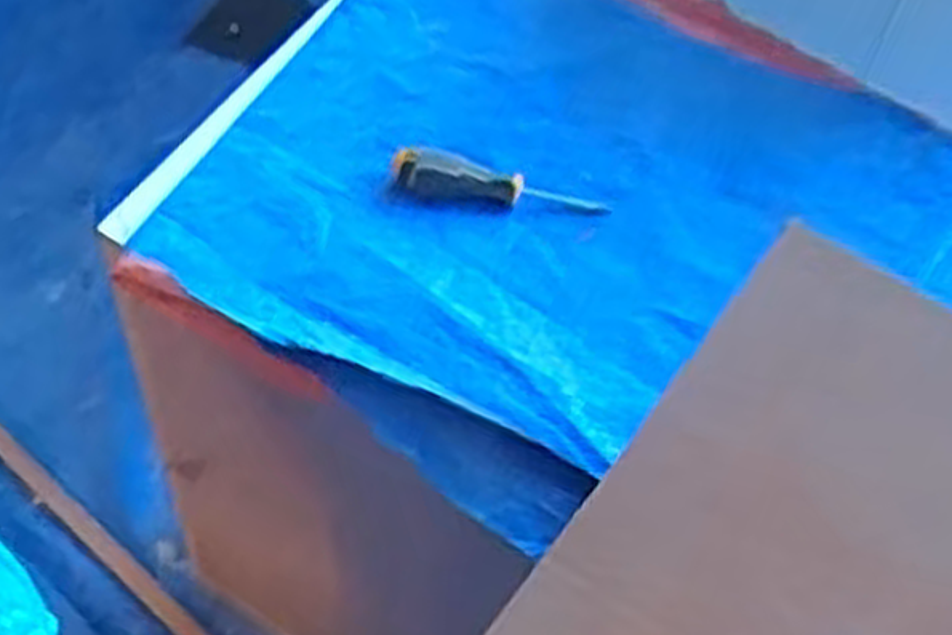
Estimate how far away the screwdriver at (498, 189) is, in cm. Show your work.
Edge pixels: (390, 169), (607, 213)
Actual size parallel to the image plane ≈ 16.5 cm
Size in the image = sqrt((607 - 390)^2 + (213 - 169)^2) = 221 px
Focal length ≈ 1280 px
Depth = focal length * actual size / size in the image = 1280 * 16.5 / 221 = 95.6 cm
